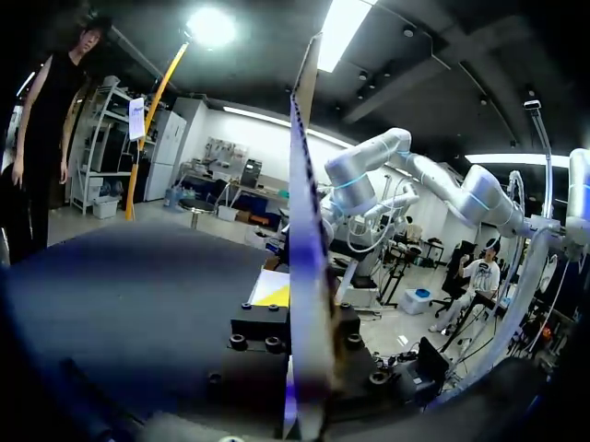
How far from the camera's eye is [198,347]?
0.662ft

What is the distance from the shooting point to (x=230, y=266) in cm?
49.3

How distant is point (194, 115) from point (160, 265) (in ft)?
15.76

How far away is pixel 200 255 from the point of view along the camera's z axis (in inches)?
19.20

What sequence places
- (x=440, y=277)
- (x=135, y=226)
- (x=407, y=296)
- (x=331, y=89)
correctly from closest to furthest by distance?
(x=135, y=226) → (x=407, y=296) → (x=331, y=89) → (x=440, y=277)

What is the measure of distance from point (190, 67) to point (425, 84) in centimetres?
459.9

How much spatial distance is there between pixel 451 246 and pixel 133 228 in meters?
7.73

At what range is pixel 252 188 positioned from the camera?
4263 millimetres

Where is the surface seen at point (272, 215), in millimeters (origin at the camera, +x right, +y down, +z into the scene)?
(-561, -8, 4480)

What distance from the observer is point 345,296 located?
1.66 m

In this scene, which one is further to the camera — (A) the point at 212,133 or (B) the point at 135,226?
(A) the point at 212,133

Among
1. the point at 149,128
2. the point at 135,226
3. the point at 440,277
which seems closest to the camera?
the point at 135,226

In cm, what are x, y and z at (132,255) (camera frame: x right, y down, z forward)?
(-38.8, 9.3, 33.1)

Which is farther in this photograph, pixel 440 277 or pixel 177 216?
pixel 440 277

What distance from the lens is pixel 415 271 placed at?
4291mm

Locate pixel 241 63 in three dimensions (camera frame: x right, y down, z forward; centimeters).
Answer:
(-109.1, -300.9, 282.8)

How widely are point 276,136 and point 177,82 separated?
10.392ft

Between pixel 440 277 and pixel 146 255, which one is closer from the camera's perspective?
pixel 146 255

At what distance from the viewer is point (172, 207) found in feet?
10.38

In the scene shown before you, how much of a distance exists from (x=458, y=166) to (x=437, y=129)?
51.40 inches

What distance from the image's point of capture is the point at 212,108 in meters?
4.33

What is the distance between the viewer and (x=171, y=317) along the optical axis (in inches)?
9.17

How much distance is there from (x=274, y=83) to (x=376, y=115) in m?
2.45
